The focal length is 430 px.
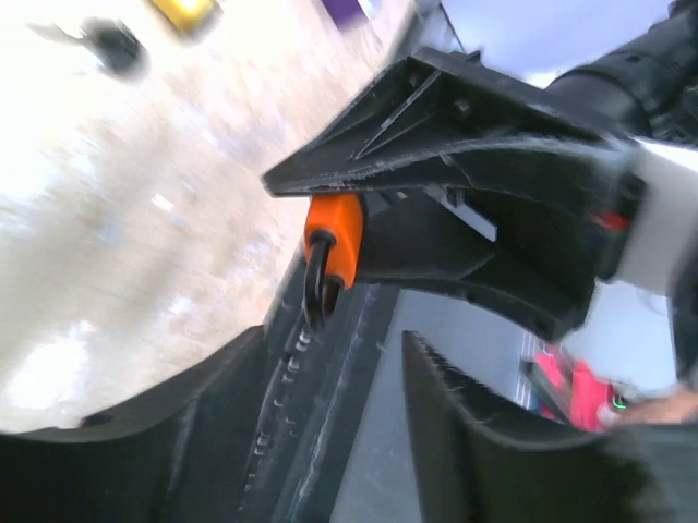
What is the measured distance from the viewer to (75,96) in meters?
0.263

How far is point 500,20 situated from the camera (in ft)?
2.194

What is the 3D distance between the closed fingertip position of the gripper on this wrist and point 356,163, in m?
0.062

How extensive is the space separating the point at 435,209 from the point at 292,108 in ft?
0.838

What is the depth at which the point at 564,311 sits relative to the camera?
164 mm

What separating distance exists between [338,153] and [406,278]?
0.062 metres

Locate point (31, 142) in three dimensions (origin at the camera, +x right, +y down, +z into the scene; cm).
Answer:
(-18.8, -7.1, 24.3)

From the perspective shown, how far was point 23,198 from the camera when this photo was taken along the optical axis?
0.780ft

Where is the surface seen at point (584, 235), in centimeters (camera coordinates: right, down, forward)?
(7.7, -1.0, 14.3)

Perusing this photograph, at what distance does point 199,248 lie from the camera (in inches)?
12.55

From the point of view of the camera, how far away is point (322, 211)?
158mm

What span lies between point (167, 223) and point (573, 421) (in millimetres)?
947

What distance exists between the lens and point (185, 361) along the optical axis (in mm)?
303

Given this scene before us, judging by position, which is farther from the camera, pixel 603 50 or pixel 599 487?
pixel 603 50

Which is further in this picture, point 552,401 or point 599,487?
point 552,401

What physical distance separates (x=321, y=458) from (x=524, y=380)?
1.773 feet

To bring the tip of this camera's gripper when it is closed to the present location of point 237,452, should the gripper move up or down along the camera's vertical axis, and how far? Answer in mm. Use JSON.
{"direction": "down", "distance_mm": 22}

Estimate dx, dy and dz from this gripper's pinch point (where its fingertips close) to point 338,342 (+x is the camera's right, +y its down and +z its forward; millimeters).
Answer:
(-9, 52, 270)

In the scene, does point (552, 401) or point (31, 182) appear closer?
point (31, 182)

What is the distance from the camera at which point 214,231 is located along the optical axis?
33.0cm

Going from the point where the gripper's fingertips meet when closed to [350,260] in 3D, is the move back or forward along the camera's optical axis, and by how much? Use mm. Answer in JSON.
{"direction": "forward", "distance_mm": 21}

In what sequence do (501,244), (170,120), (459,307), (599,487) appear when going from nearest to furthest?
(599,487)
(501,244)
(170,120)
(459,307)

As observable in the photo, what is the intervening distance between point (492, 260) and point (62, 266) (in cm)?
24.2

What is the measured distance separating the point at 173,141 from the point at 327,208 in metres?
0.209

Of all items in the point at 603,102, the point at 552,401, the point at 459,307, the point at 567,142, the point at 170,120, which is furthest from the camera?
the point at 552,401

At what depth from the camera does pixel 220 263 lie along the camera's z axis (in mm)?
332

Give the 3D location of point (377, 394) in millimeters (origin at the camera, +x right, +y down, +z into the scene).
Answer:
(24, 139, 455)
